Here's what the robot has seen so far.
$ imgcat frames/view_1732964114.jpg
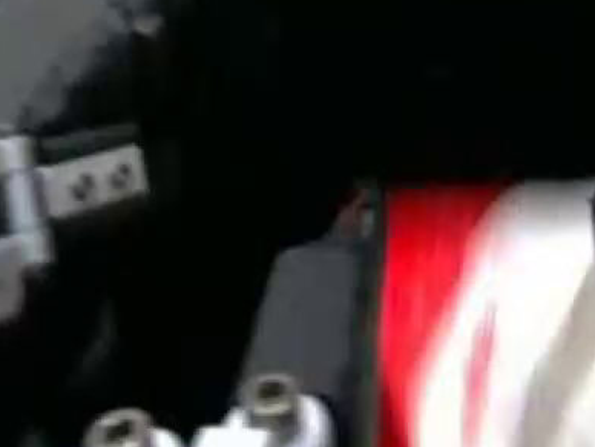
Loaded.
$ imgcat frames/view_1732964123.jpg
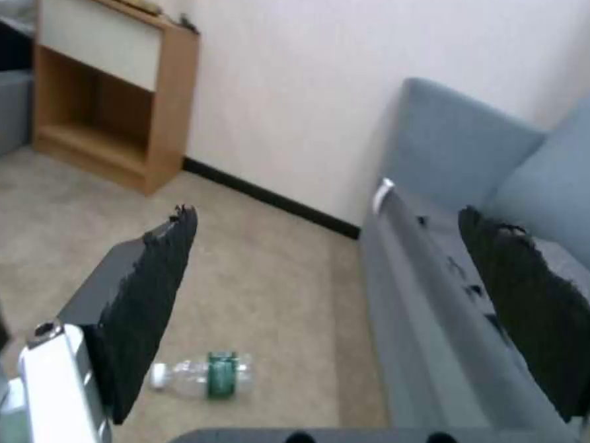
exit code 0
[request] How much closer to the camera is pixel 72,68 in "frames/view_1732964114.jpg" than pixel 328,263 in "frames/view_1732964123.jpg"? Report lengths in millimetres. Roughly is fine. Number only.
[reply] 980
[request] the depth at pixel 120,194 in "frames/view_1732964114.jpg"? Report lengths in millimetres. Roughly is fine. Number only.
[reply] 212
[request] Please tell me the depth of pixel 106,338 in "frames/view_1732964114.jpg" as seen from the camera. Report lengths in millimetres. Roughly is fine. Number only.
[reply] 232
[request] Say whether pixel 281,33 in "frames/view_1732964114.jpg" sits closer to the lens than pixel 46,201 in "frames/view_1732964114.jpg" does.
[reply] No.
